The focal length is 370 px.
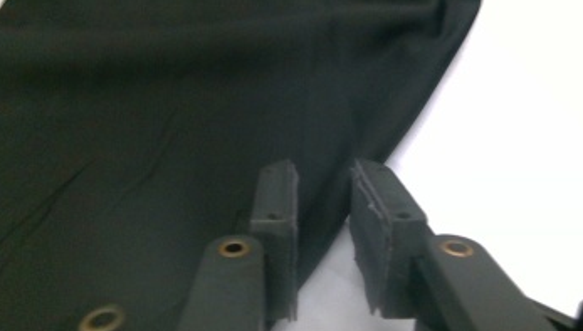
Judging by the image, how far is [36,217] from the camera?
0.14 m

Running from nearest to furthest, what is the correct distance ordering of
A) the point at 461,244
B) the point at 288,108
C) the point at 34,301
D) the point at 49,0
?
the point at 461,244
the point at 34,301
the point at 288,108
the point at 49,0

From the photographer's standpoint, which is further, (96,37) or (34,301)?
(96,37)

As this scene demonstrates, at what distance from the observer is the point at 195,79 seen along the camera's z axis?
172 millimetres

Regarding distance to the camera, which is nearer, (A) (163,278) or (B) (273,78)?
(A) (163,278)

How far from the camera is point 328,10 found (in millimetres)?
178

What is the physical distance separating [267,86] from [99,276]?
101 mm

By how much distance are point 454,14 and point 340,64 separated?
0.06 meters

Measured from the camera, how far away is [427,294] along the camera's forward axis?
66mm

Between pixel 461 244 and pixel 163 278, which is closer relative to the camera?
pixel 461 244

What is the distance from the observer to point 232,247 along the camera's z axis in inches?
2.75

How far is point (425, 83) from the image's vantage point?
152 millimetres

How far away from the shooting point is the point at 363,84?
16.0 centimetres

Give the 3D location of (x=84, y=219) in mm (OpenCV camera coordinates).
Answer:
(-77, 20, 135)

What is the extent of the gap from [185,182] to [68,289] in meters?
0.05

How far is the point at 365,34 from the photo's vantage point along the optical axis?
17.0cm

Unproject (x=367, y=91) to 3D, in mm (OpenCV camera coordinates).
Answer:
(32, -32, 157)

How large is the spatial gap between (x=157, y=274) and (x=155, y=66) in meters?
0.10

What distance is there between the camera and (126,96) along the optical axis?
0.563 ft

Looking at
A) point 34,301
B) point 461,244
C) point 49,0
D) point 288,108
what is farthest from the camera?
point 49,0

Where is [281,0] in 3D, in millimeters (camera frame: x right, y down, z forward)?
(-6, -90, 199)

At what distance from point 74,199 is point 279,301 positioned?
0.352 ft

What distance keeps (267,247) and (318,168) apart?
6.7cm
